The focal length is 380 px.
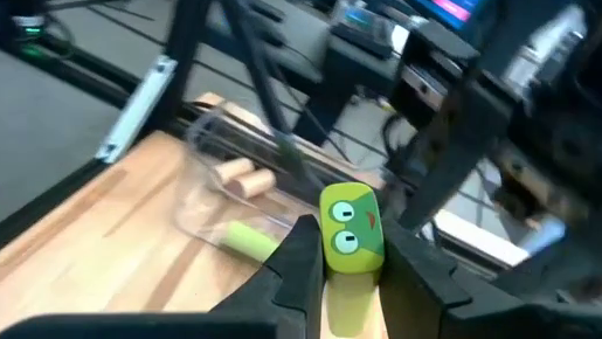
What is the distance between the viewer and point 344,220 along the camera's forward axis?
9.7 centimetres

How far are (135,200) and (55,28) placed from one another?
331 millimetres

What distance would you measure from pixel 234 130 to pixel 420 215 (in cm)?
41.4

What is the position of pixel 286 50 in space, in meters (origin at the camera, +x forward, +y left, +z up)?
(0.849, 0.030, 0.265)

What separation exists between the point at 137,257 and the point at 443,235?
18.04 inches

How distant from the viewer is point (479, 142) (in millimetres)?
158

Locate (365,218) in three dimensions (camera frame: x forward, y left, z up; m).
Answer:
(0.097, -0.017, -0.012)

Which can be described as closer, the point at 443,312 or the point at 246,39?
the point at 443,312

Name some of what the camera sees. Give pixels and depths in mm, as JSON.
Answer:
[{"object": "lime-green bar", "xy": [350, 237], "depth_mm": 95}]

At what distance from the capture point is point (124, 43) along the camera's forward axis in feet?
7.751

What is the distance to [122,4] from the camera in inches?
111.94

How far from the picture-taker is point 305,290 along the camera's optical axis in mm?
67

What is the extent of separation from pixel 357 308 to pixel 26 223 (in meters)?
0.359

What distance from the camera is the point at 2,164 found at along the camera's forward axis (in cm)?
134.5

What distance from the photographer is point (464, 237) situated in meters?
0.637

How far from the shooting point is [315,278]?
0.255 feet

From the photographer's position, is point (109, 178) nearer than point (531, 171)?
No

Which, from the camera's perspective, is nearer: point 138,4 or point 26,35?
point 26,35
